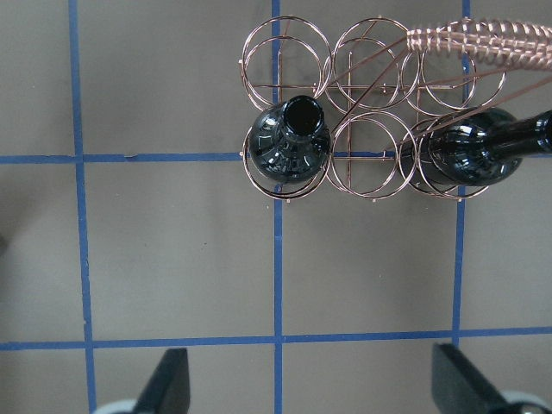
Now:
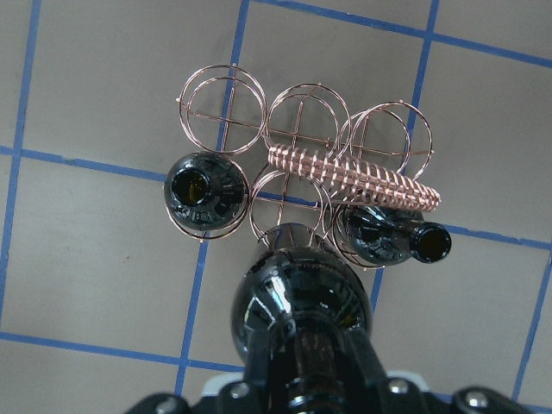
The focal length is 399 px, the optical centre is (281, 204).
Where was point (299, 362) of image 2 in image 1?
moved
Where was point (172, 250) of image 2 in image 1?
[247, 228]
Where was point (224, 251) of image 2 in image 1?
[299, 220]
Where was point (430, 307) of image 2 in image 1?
[519, 239]
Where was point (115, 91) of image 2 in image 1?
[163, 79]
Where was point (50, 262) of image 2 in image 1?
[130, 262]
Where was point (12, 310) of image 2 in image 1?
[101, 317]
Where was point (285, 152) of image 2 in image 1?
[427, 32]
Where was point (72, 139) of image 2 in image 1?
[130, 135]
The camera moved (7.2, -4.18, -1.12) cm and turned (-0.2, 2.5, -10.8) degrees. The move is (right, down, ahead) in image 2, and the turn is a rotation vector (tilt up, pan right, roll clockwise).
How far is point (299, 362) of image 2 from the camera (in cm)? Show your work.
Match in image 1: it moved, so can't triangulate
Estimated depth ≈ 12.8 cm
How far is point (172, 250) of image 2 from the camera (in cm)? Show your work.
Match in image 1: (247, 228)
Lens distortion: small
Without the rotation = (247, 228) rotated by (0.2, -2.5, 10.8) degrees = (226, 218)
Disparity in x = 226 - 172 = 54 px
Pixels from centre = 226 - 281 = -55 px
Depth = (focal length * move right - pixels from centre * move ahead) / disparity = (399 * 7.2 - (-55) * (-1.12)) / 54 = (2872.8 - 61.6) / 54 = 2811.2 / 54 = 52.1 cm
